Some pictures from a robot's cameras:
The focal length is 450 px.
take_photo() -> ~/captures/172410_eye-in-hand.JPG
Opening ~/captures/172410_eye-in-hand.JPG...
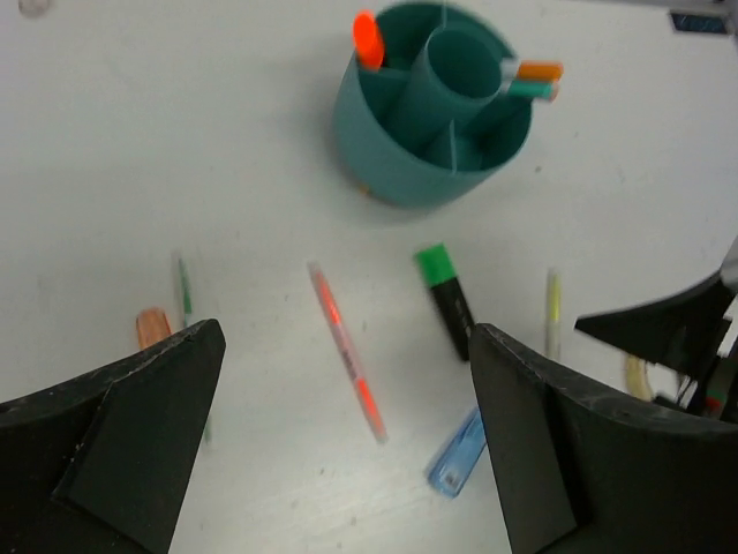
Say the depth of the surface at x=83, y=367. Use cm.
31.7
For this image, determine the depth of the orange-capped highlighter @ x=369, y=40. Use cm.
30.2
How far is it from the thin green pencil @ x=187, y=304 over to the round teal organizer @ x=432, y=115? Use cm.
23.1
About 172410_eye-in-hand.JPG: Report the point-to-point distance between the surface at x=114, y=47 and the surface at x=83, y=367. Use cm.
26.0
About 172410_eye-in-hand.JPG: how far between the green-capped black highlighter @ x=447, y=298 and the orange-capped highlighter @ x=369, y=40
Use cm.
21.0
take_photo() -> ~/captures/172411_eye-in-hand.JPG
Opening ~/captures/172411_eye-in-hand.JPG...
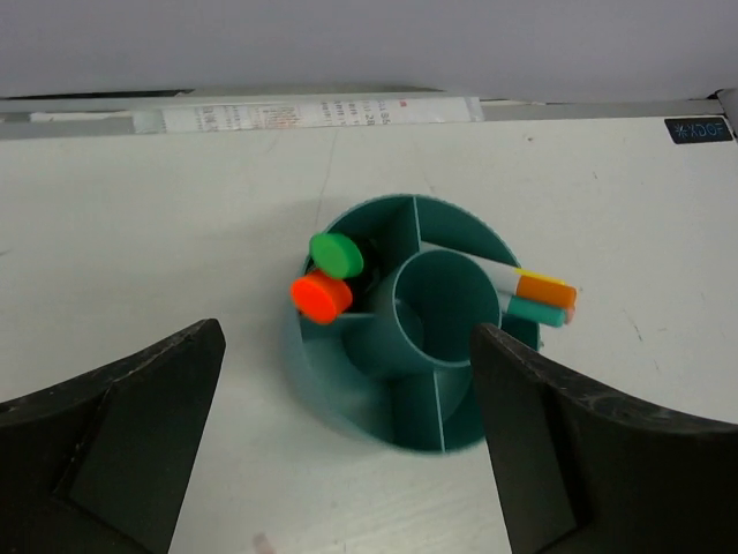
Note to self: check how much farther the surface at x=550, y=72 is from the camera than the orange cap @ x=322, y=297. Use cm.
25.0
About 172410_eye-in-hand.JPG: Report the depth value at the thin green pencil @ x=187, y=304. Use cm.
34.2
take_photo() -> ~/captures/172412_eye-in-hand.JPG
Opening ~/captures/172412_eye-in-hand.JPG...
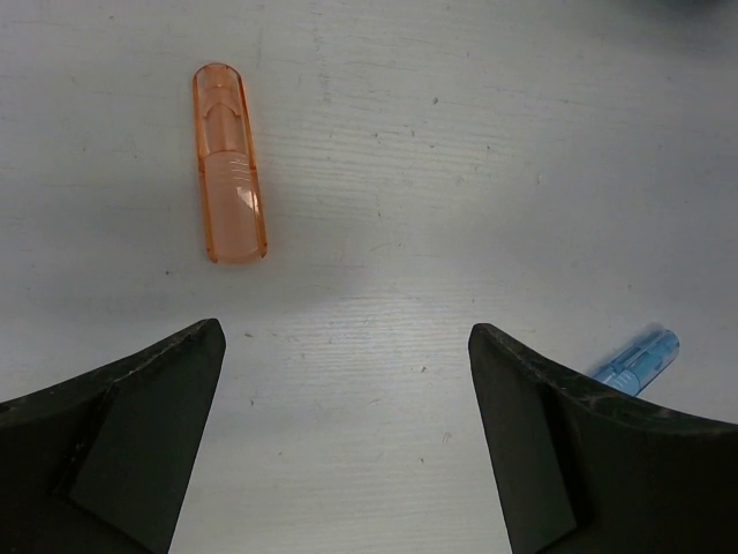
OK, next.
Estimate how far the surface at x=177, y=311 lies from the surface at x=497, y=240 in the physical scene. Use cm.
16.5
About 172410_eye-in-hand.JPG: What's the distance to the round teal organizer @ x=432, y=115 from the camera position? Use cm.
33.2
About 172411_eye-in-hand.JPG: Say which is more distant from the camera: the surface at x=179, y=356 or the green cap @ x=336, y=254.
green cap @ x=336, y=254
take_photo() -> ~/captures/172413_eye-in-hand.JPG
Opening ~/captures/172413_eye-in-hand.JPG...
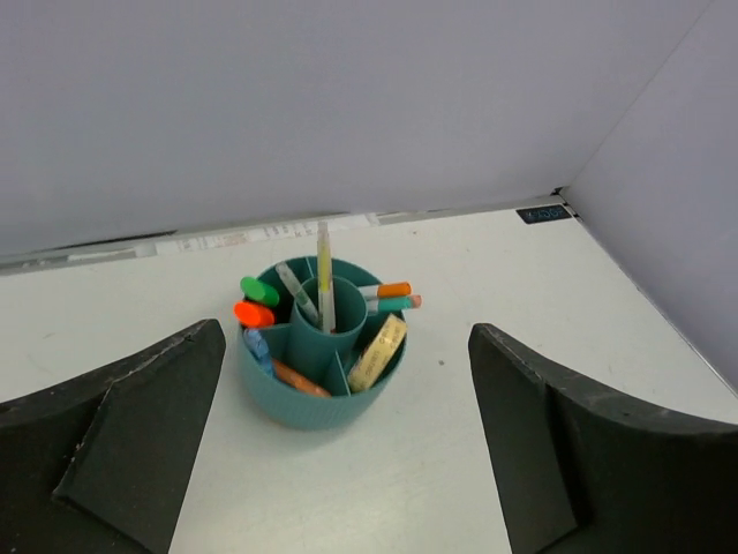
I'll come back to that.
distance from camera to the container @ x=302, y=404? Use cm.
36.0
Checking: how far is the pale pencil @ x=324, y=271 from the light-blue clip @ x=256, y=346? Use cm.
8.1
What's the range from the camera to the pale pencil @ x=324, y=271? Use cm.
37.4
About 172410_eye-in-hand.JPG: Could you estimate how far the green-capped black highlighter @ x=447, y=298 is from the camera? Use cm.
39.3
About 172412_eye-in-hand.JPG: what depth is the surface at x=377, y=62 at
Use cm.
21.0
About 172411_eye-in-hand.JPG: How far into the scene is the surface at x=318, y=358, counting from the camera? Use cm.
29.8
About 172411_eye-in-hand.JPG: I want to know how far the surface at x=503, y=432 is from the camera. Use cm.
11.6
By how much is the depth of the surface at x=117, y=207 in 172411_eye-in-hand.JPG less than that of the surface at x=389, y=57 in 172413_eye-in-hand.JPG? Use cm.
17.2
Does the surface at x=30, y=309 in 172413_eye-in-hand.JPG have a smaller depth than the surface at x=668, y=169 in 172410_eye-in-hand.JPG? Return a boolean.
True
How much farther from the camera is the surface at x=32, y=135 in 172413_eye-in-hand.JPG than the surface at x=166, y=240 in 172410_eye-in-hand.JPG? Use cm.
5.7
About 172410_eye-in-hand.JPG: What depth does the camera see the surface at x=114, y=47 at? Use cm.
37.0
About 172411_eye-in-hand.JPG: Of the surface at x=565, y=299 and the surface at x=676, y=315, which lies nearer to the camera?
surface at x=565, y=299
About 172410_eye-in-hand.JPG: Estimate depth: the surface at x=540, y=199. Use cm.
46.3
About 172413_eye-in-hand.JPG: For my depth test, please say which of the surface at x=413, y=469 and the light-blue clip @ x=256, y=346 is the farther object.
surface at x=413, y=469
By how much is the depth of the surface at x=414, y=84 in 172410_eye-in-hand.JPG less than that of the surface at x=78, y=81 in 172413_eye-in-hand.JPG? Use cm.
6.1
